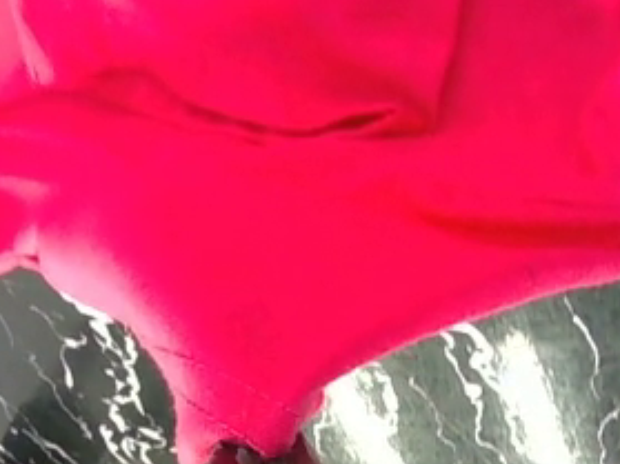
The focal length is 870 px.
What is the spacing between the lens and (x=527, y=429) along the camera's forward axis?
1.236 ft

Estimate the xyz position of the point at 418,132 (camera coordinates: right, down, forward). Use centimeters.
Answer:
(3.5, -3.2, 28.9)

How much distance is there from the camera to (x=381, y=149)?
292 millimetres

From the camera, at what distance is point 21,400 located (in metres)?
0.508

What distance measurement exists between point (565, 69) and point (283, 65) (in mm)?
91

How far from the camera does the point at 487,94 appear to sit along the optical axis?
0.279 m

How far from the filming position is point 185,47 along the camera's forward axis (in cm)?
30.6

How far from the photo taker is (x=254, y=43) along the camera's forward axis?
29.7 centimetres

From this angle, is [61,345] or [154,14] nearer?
[154,14]

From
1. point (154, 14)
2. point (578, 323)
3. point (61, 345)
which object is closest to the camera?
point (154, 14)

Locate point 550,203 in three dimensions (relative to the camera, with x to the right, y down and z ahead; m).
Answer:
(0.073, -0.008, 0.270)

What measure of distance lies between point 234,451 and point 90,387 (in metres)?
0.370

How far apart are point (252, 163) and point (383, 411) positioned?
0.153 metres

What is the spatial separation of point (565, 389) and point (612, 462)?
4.6 cm

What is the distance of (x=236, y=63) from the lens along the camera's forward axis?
303 mm

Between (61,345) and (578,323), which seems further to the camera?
(61,345)

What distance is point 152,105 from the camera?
32.3 centimetres

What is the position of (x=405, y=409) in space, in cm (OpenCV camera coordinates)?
(4.4, 8.2, 39.6)

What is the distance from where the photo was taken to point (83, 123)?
33.5 centimetres

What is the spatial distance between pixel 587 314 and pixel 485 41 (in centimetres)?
11.6

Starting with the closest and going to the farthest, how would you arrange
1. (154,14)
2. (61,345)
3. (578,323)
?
(154,14) → (578,323) → (61,345)

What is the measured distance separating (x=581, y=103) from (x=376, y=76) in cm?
6.4
